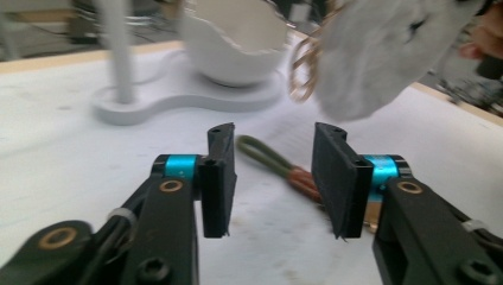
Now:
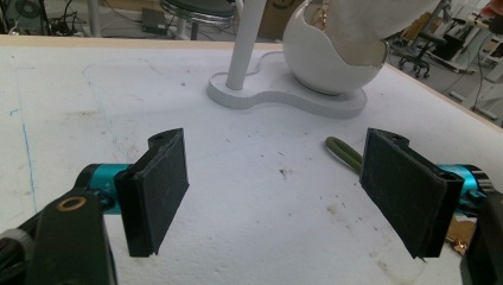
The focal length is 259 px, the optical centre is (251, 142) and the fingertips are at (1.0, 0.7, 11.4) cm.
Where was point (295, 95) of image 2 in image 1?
[200, 96]
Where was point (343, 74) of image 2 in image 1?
[246, 63]
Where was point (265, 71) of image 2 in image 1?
[171, 74]
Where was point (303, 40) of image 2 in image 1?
[197, 34]
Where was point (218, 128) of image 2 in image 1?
[104, 154]
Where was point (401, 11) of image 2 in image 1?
out of view
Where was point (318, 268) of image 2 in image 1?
out of view
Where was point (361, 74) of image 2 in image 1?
[265, 60]
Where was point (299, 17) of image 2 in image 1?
[186, 10]
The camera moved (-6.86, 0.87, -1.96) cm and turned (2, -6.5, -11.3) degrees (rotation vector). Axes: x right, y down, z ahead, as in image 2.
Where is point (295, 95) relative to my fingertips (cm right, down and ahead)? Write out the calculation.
Match in image 1: (200, 96)
Lens distortion: small
Without the rotation = (200, 96) rotated by (-2, 6.5, 11.3) degrees = (239, 100)
Parallax in x = 239 − 295 = -56 px
Pixels from centre = 239 − 251 = -12 px
Depth = (focal length × move right − pixels from centre × move ahead) / parallax = (259 × (-6.86) − (-12) × (-1.96)) / (-56) = (-1776.74 − 23.52) / (-56) = -1800.26 / (-56) = 32.1 cm
Right of the camera = (x − centre x) × depth / focal length = (295 − 251) × 32.1 / 259 = 5.5 cm
Down from the camera = (y − centre y) × depth / focal length = (95 − 142) × 32.1 / 259 = -5.8 cm
From the fingertips = (right, down, depth) − fingertips = (5.5, -5.8, 32.1) − (1.0, 0.7, 11.4) = (4.5, -6.5, 20.7) cm
Between the fingers? no
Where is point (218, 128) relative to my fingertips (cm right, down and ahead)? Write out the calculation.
Match in image 1: (104, 154)
Lens distortion: small
Without the rotation = (104, 154) rotated by (-2, 6.5, 11.3) degrees = (140, 137)
Parallax in x = 140 − 218 = -78 px
Pixels from centre = 140 − 251 = -111 px
Depth = (focal length × move right − pixels from centre × move ahead) / parallax = (259 × (-6.86) − (-111) × (-1.96)) / (-78) = (-1776.74 − 217.56) / (-78) = -1994.3 / (-78) = 25.6 cm
Right of the camera = (x − centre x) × depth / focal length = (218 − 251) × 25.6 / 259 = -3.3 cm
Down from the camera = (y − centre y) × depth / focal length = (128 − 142) × 25.6 / 259 = -1.4 cm
From the fingertips = (right, down, depth) − fingertips = (-3.3, -1.4, 25.6) − (1.0, 0.7, 11.4) = (-4.3, -2.1, 14.2) cm
Between the fingers? no
